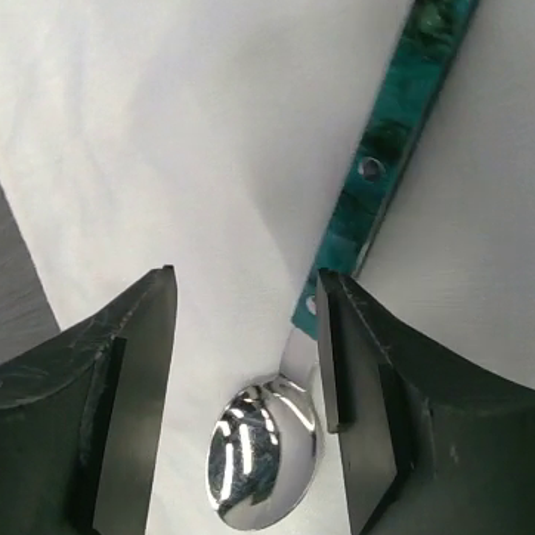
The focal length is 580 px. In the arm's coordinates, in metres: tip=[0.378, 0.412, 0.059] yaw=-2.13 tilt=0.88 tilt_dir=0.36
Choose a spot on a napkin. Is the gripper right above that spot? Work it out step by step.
Napkin: pixel (169, 37)
Spot straight below the gripper: (317, 256)
Error right in the image ≈ -0.067 m
Error up in the image ≈ 0.057 m
Image right, in the arm's axes = (cos(yaw), sin(yaw)) = (cos(-2.13), sin(-2.13)) = (-0.531, -0.848)
Image up, in the arm's axes = (-sin(yaw), cos(yaw)) = (0.848, -0.531)
Move = error right × image right + error up × image up = -0.067 × (-0.531, -0.848) + 0.057 × (0.848, -0.531) = (0.084, 0.027) m
Target = tip + move = (0.378, 0.412) + (0.084, 0.027) = (0.462, 0.439) m
Distance to move = √(0.084² + 0.027²) = 0.088 m
Lined up (within 0.02 m)? 0.088 ≥ 0.02, so no
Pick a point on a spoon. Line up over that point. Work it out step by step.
Spoon: pixel (263, 442)
Spot straight below the gripper: (317, 256)
Error right in the image ≈ -0.014 m
Error up in the image ≈ -0.075 m
Image right, in the arm's axes = (cos(yaw), sin(yaw)) = (cos(-2.13), sin(-2.13)) = (-0.531, -0.848)
Image up, in the arm's axes = (-sin(yaw), cos(yaw)) = (0.848, -0.531)
Move = error right × image right + error up × image up = -0.014 × (-0.531, -0.848) + (-0.075) × (0.848, -0.531) = (-0.056, 0.052) m
Target = tip + move = (0.378, 0.412) + (-0.056, 0.052) = (0.322, 0.464) m
Distance to move = √((-0.056)² + 0.052²) = 0.076 m
Lined up before the move (within 0.02 m)? 0.076 ≥ 0.02, so no
